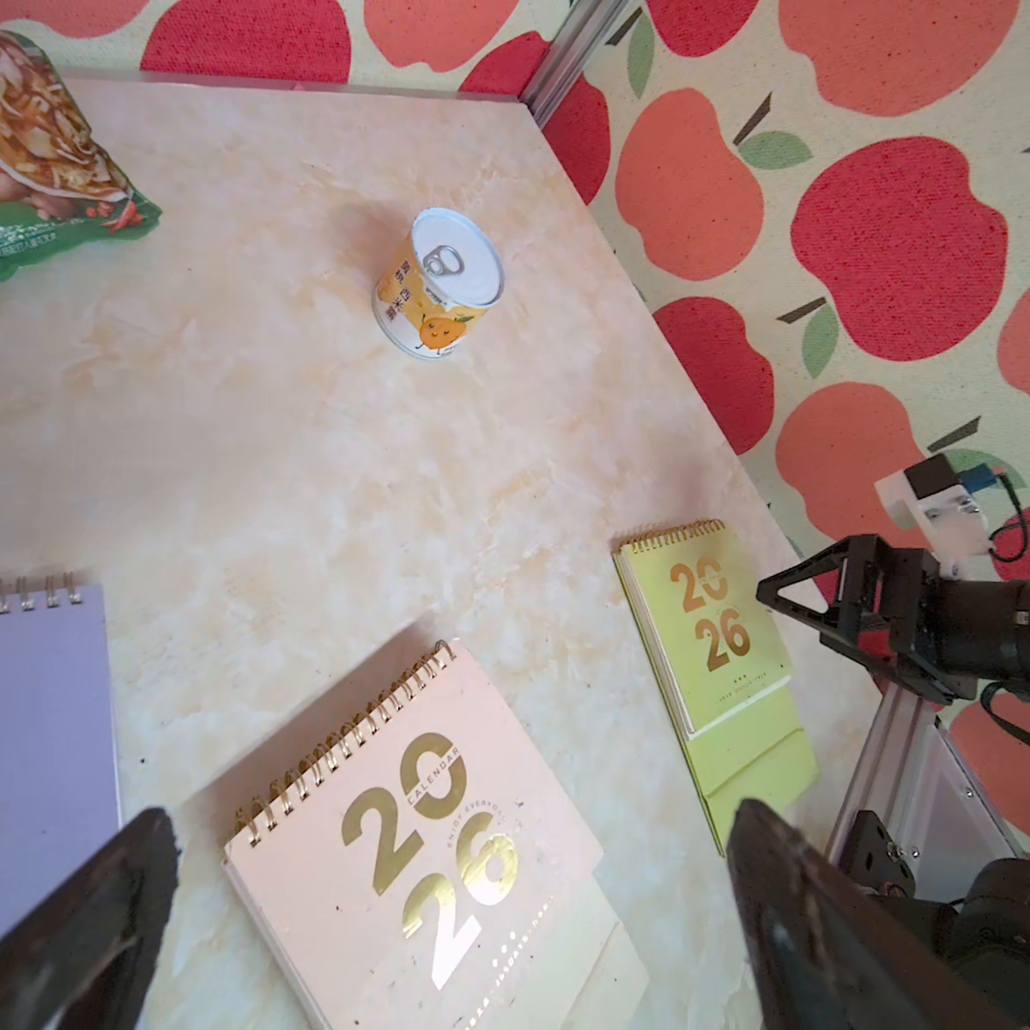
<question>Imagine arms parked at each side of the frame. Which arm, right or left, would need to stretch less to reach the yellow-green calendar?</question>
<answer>right</answer>
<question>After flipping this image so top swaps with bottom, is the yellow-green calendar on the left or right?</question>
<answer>right</answer>
